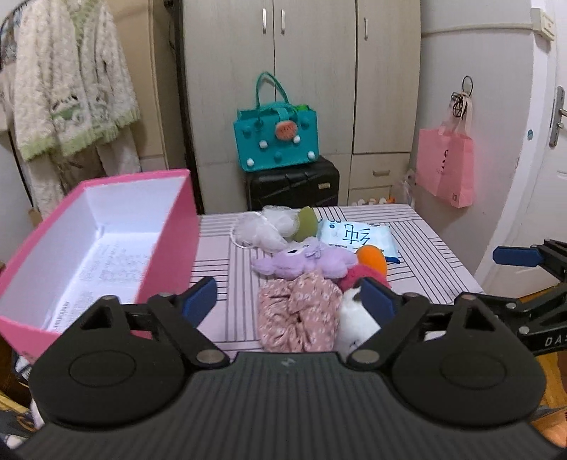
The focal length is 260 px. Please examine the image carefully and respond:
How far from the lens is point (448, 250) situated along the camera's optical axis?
1.239 feet

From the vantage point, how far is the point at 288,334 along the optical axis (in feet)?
0.70

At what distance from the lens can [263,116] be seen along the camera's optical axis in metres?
0.87

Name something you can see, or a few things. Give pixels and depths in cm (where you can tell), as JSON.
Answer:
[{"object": "orange ball", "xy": [372, 258], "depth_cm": 32.1}, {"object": "black suitcase", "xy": [292, 186], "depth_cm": 96.4}, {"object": "open pink box", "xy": [106, 244], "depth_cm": 37.8}, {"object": "magenta fluffy ball", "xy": [360, 276]}, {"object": "white plush", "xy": [354, 326], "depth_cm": 20.4}, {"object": "tissue pack", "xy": [358, 235], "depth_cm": 39.1}]

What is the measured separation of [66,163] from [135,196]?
42.32 inches

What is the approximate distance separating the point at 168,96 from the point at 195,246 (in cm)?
101.2

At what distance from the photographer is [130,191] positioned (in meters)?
0.37

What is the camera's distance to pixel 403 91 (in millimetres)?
1059

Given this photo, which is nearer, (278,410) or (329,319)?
(278,410)

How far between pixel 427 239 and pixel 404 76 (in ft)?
3.22

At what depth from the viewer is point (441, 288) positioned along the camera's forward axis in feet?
1.01

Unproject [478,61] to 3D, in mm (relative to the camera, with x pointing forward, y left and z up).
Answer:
(647, -711, 578)

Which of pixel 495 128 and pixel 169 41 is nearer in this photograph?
pixel 495 128

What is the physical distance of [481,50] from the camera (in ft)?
2.01

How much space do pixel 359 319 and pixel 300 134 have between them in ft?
2.68

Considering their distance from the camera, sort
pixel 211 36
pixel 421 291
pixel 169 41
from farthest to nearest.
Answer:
1. pixel 169 41
2. pixel 211 36
3. pixel 421 291

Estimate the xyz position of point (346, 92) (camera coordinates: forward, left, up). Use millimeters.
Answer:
(1031, -258, 541)

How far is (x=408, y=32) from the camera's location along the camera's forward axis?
0.90 metres
